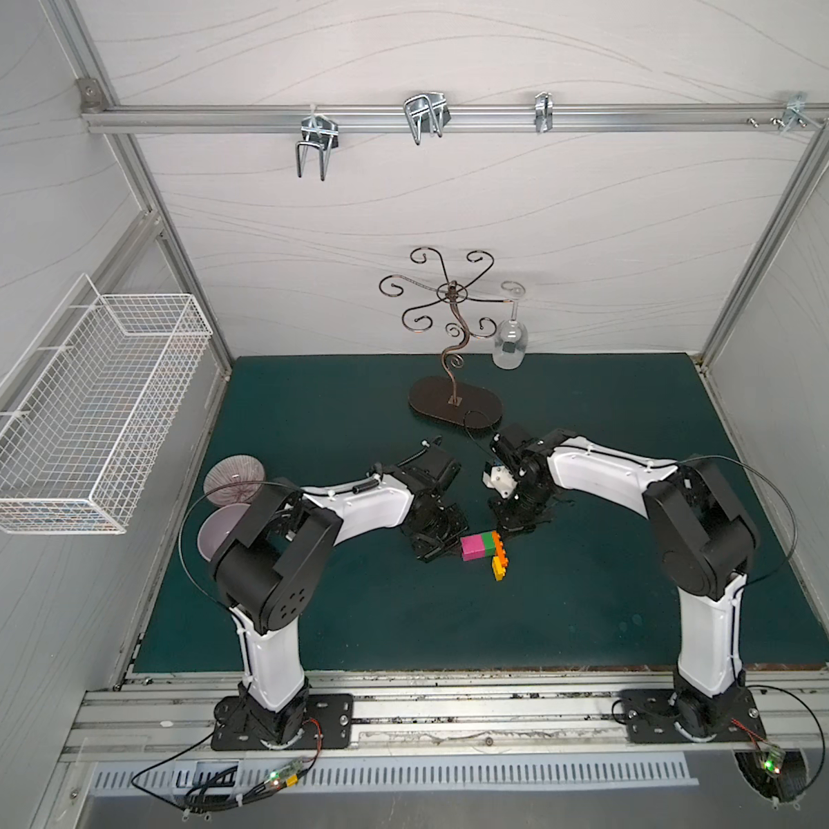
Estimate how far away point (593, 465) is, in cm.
64.8
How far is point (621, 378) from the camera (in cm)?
122.1
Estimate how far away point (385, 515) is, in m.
0.631
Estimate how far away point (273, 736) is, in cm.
67.2
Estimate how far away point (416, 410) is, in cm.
114.0
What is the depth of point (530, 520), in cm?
84.9
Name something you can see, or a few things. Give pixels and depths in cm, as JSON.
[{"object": "bronze scroll glass stand", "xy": [443, 399], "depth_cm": 112.9}]
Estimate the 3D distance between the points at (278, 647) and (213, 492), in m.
0.199
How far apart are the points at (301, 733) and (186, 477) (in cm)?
59.3
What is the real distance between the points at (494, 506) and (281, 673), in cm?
40.2
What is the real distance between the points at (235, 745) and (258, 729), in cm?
7.7
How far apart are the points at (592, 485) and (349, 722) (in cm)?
50.1
